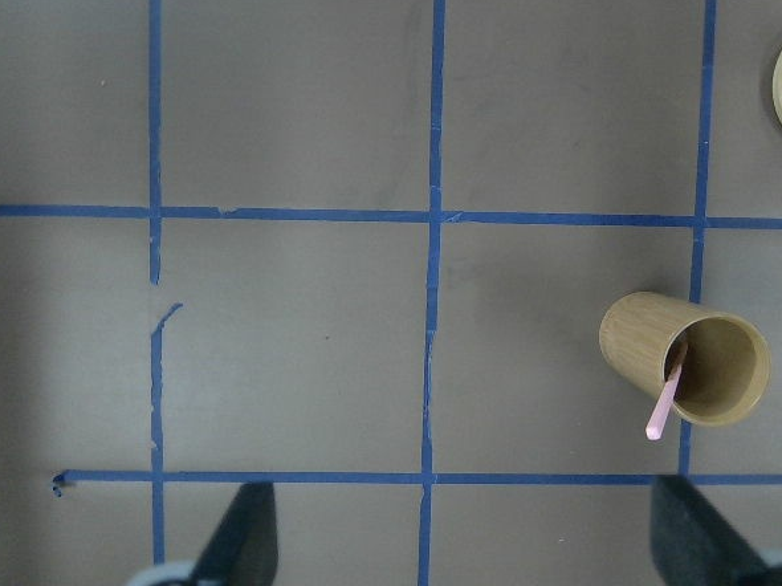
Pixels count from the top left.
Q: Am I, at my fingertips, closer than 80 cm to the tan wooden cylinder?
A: yes
